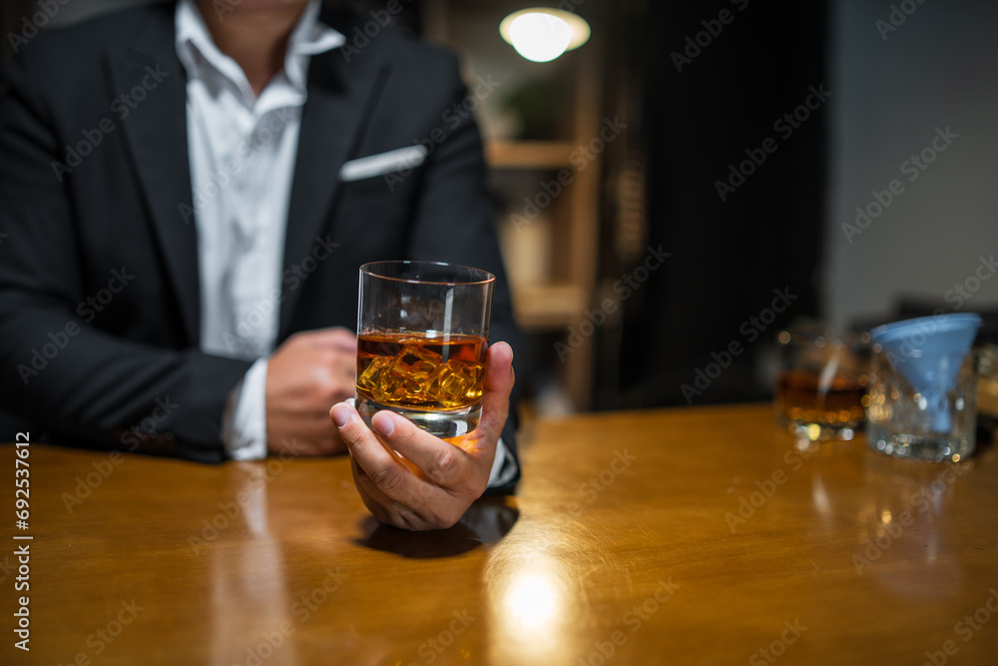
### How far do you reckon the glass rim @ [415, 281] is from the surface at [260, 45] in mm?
roughly 511 millimeters

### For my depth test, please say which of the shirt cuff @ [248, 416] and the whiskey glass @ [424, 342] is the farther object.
the shirt cuff

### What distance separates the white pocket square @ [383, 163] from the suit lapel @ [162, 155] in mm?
roughly 212 millimeters

